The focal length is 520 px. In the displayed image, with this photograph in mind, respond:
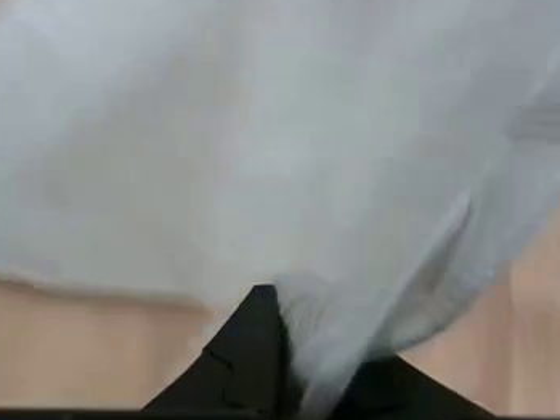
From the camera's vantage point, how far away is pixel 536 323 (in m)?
0.33

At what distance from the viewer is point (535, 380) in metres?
0.31

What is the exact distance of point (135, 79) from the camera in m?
0.31

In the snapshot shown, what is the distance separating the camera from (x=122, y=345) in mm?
255

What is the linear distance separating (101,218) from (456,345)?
0.695ft

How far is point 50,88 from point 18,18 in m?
0.06

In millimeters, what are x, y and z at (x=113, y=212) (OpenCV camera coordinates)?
(-93, 1, 281)

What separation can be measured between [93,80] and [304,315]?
26.7 cm

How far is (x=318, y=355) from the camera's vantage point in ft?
0.25

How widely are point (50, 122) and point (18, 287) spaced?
100mm

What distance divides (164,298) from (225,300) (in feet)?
0.11

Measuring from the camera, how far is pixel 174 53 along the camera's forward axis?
0.32m

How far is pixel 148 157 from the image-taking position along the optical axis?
0.972 feet

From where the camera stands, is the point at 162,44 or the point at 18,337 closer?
the point at 18,337

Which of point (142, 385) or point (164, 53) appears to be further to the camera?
point (164, 53)

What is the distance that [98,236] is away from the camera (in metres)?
0.27

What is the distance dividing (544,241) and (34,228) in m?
0.31

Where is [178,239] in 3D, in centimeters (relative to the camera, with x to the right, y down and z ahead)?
(-5.6, 1.6, 28.3)

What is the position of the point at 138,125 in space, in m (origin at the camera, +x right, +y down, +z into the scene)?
(-0.085, -0.050, 0.303)

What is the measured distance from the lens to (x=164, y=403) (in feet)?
0.19
